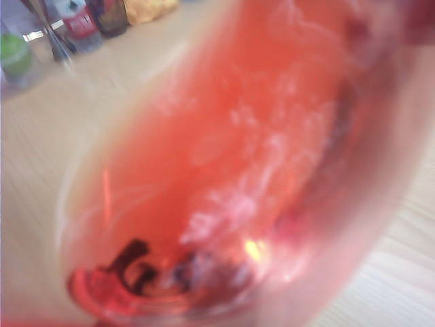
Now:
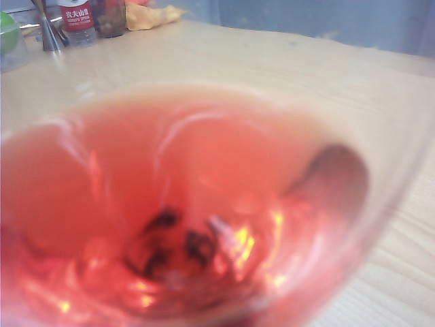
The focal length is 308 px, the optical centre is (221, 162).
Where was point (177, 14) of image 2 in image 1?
[174, 0]
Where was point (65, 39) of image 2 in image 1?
[73, 46]
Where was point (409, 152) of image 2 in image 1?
[413, 137]
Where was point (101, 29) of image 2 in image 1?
[105, 30]
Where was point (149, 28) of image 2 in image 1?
[151, 20]
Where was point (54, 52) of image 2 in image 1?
[65, 63]
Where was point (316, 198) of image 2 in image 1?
[332, 195]
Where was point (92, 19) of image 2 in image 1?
[94, 23]
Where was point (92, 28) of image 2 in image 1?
[97, 32]
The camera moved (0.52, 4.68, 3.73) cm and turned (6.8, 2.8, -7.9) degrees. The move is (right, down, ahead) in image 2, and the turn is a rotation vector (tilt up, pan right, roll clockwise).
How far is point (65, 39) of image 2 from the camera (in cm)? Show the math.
Match in image 1: (73, 46)
Lens distortion: small
Corrected for the turn = (73, 46) rotated by (-6.8, -2.8, 7.9) degrees = (75, 64)
Parallax in y = 64 − 39 = 25 px
Pixels from centre = 64 − 162 = -98 px
Depth = (focal length × move down − pixels from centre × move ahead) ÷ parallax = (308 × 4.68 − (-98) × 3.73) ÷ 25 = (1441.44 − (-365.54)) ÷ 25 = 1806.98 ÷ 25 = 72.3 cm
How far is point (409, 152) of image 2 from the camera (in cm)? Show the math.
Match in image 1: (413, 137)
Lens distortion: small
Corrected for the turn = (413, 137) rotated by (-6.8, -2.8, 7.9) degrees = (392, 199)
Parallax in y = 199 − 152 = 47 px
Pixels from centre = 199 − 162 = 37 px
Depth = (focal length × move down − pixels from centre × move ahead) ÷ parallax = (308 × 4.68 − 37 × 3.73) ÷ 47 = (1441.44 − 138.01) ÷ 47 = 1303.43 ÷ 47 = 27.7 cm
